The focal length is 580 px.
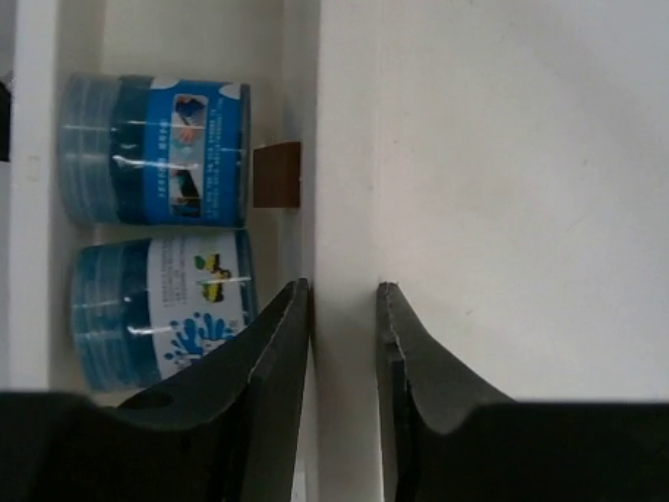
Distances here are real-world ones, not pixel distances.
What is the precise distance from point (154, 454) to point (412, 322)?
0.072m

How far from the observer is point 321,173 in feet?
0.437

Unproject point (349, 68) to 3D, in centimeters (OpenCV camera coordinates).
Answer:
(0.3, -4.2, 13.0)

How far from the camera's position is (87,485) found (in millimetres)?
41

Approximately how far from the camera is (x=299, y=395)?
13.3 centimetres

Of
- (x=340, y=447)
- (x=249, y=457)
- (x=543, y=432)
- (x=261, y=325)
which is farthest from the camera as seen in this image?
(x=340, y=447)

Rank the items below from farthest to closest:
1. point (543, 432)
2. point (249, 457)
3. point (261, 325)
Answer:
point (261, 325) > point (249, 457) > point (543, 432)

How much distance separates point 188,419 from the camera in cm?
6.3

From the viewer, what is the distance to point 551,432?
0.107 ft

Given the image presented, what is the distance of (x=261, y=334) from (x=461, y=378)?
1.53 inches

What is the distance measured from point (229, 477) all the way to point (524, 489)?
42 millimetres

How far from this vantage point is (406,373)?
0.088m

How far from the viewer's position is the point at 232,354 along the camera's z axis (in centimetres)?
9.6

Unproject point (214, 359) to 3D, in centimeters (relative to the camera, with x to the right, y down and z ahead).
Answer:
(-1.9, 1.7, 9.5)

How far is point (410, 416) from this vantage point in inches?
2.90

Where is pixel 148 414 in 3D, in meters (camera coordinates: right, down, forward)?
(-0.022, 0.019, 0.069)

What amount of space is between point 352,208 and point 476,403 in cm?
6.8

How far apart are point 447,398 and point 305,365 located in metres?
0.070

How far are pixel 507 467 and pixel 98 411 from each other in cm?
2.8

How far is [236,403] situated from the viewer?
0.242 ft

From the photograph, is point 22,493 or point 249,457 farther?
point 249,457

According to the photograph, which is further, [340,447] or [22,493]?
[340,447]

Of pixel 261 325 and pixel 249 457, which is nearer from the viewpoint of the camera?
pixel 249 457
